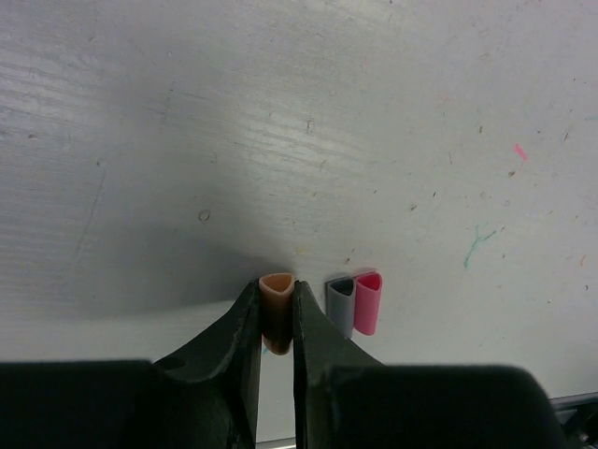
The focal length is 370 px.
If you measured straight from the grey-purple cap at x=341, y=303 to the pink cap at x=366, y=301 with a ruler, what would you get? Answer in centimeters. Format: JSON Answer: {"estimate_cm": 1.3}
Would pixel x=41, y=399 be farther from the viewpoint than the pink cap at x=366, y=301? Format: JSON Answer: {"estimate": false}
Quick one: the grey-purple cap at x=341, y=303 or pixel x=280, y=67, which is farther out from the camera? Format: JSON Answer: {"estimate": "grey-purple cap at x=341, y=303"}
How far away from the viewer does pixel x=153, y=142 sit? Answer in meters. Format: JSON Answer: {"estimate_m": 0.109}
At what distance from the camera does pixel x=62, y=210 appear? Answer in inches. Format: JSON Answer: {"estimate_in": 4.4}
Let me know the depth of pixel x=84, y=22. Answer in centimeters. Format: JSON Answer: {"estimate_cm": 9.0}
